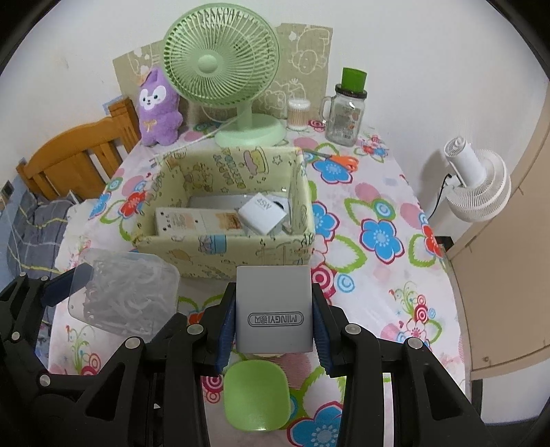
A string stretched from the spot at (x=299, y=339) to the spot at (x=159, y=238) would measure 166 mm.
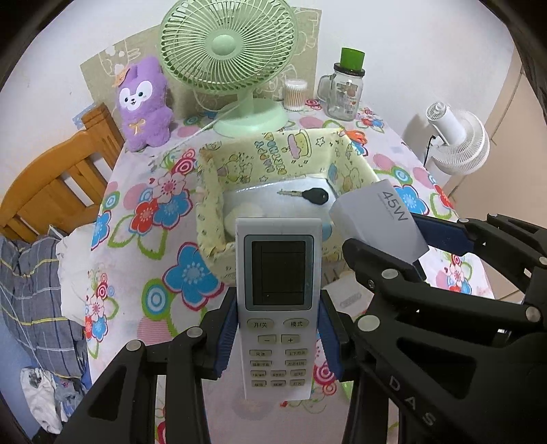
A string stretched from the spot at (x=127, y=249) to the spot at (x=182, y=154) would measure 223 mm.
